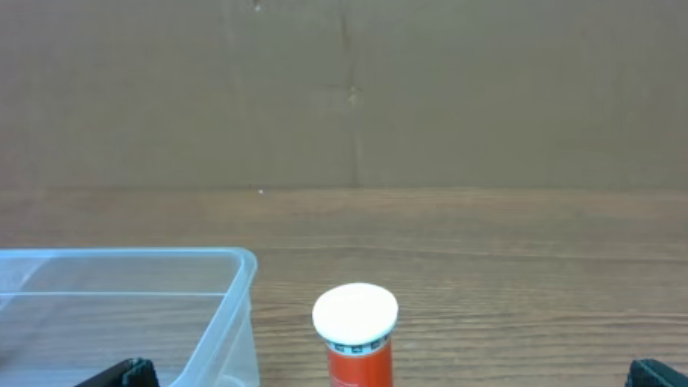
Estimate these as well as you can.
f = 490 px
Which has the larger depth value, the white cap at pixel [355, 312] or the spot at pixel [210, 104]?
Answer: spot at pixel [210, 104]
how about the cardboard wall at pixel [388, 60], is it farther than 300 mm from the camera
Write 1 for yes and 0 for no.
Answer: 1
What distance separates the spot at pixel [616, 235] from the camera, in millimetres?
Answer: 481
